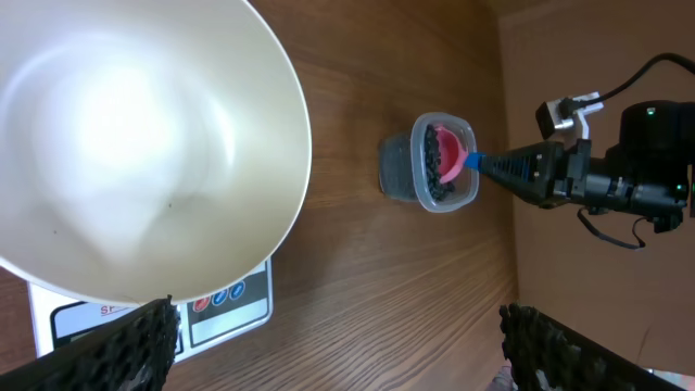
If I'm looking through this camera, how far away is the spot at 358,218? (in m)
0.416 m.

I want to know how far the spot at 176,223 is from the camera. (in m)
0.218 m.

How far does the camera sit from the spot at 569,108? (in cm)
40.2 cm.

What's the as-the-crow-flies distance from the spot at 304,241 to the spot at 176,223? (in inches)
6.0 in.

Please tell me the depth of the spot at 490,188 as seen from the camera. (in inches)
28.8 in.

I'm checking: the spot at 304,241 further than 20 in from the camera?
No.

